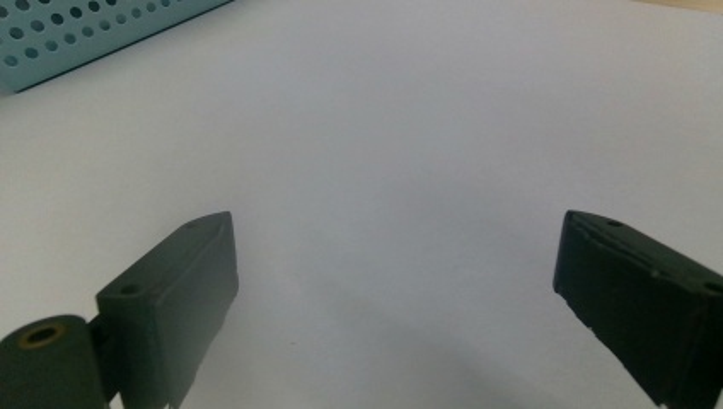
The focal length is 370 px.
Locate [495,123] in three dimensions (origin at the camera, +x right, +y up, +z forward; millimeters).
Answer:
(82, 49, 224)

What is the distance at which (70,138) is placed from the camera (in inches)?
9.77

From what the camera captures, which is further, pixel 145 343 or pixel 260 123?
pixel 260 123

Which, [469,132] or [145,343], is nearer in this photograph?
[145,343]

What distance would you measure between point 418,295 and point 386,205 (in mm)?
52

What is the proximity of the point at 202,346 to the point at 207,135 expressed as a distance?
0.628 feet

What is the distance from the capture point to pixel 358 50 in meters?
0.300

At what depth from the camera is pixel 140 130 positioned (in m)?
0.249

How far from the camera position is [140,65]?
0.314 meters

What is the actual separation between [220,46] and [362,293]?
0.901ft

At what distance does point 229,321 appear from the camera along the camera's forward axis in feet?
0.499

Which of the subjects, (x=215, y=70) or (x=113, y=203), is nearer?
(x=113, y=203)

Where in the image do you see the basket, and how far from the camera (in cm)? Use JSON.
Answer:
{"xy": [92, 34], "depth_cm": 31.7}

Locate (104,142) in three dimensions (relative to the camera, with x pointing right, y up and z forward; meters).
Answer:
(-0.169, 0.041, 0.243)

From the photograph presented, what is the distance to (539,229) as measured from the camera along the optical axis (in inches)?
6.71

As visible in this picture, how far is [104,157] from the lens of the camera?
23.2 cm

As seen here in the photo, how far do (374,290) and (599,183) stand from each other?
0.420ft

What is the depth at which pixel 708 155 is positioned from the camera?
193 millimetres
